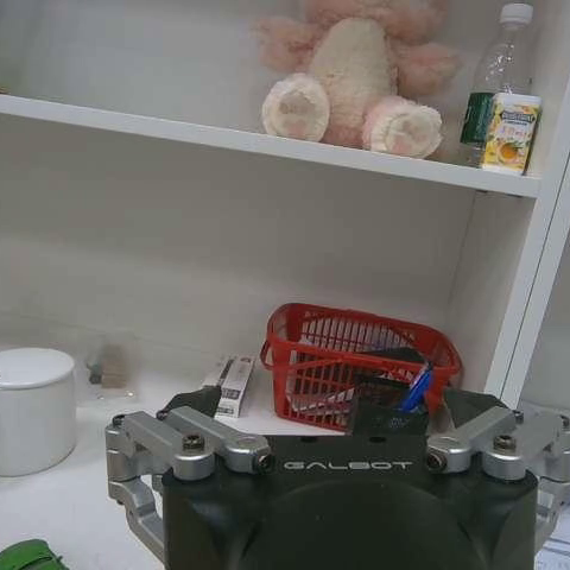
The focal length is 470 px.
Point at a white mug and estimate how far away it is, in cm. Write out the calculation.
Location: (14, 430)
Edges: (13, 349), (13, 475)
Span in pixels = 475 - 349 = 126 px
Actual span ~ 12.1 cm
Depth = focal length * actual span / span in pixels = 470 * 12.1 / 126 = 45.1 cm
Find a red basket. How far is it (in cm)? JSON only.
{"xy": [316, 394], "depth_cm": 59.1}
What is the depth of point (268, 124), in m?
0.48
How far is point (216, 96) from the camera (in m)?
0.68
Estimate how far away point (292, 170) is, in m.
0.69
